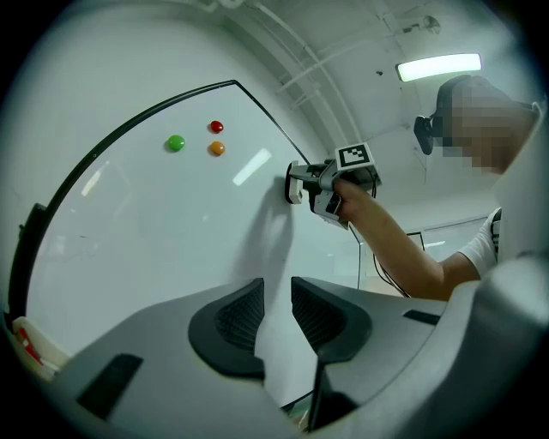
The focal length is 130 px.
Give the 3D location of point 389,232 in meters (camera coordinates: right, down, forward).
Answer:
(0.203, 0.028, 0.184)

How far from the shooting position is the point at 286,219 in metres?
0.346

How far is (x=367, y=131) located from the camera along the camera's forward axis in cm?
157.4

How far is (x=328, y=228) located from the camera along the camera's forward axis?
1.719 ft

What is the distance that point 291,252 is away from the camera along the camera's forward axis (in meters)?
0.333

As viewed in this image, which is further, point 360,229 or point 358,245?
point 358,245

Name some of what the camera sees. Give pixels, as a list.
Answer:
- pale box [33, 345]

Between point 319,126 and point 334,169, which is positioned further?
point 319,126

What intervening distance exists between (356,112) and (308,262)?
228.1 cm

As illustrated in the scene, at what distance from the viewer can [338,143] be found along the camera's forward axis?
5.751 ft

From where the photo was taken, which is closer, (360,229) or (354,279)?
(360,229)

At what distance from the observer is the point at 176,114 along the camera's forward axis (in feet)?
0.590

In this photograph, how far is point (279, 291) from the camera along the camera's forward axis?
27.7 cm

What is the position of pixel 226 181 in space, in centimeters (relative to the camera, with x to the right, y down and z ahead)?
(-9.7, -7.1, 24.2)

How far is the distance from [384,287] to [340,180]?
13.440 ft

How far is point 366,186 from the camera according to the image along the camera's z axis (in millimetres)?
231

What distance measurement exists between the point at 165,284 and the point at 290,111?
1854 millimetres

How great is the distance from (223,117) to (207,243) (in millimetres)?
299
